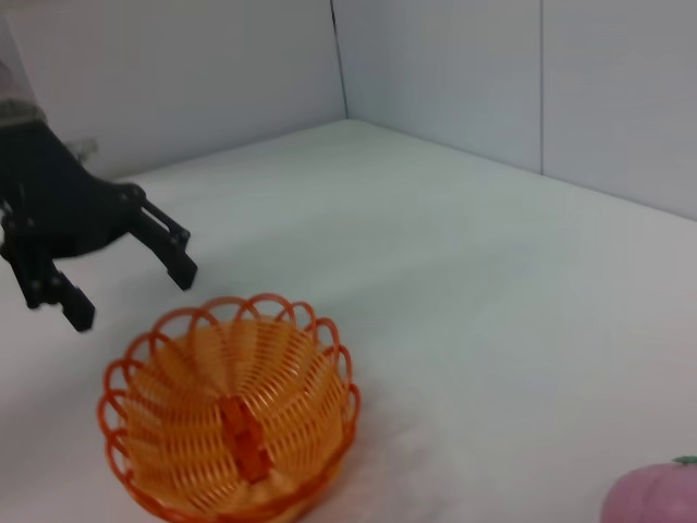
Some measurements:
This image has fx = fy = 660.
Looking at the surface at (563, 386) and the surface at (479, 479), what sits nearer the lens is the surface at (479, 479).
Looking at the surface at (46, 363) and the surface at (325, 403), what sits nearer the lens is the surface at (325, 403).
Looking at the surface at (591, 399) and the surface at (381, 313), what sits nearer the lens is the surface at (591, 399).
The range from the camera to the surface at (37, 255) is 0.369m.
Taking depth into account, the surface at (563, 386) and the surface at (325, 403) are 0.126m apart.
